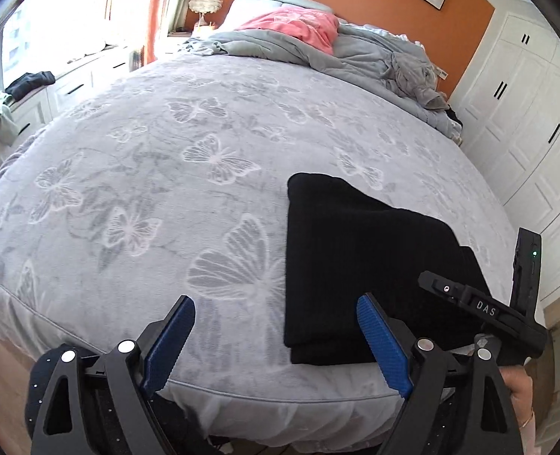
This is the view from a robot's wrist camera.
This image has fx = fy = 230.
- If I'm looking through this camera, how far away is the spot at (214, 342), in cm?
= 17.5
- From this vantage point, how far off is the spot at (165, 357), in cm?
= 7.0
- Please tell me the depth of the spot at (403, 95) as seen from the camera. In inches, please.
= 44.7
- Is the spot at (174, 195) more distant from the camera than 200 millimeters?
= Yes.
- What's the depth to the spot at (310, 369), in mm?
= 183
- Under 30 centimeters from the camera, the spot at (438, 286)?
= Yes.
